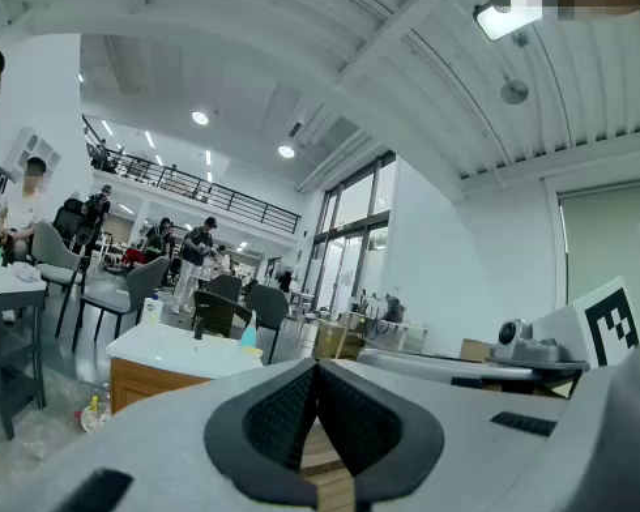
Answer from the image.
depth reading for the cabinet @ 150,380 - 0.48 meters.
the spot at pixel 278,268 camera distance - 6.16 meters.
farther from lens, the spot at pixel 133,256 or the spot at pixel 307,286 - The spot at pixel 307,286.
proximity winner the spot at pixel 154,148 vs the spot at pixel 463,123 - The spot at pixel 463,123.
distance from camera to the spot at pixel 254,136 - 5.73 meters.
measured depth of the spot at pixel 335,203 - 6.08 meters.
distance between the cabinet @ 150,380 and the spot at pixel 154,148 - 7.69 meters.
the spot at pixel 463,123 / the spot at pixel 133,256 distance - 6.18 meters.
